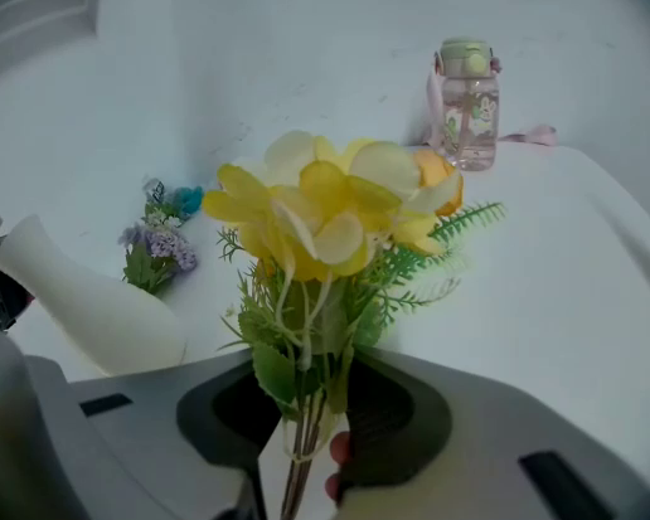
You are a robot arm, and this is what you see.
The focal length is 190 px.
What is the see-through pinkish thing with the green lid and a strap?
A water bottle
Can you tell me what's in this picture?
A gripper is holding a bunch of yellow artificial-looking flowers over a white table, with a white vase, a smaller purple and blue bouquet, and a pinkish drinking bottle behind it.
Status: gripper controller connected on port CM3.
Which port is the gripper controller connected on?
The gripper controller is connected on port CM3.
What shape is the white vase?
It has a rounded body that narrows to a slim neck.
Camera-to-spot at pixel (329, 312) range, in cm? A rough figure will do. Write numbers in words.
Nine centimetres.
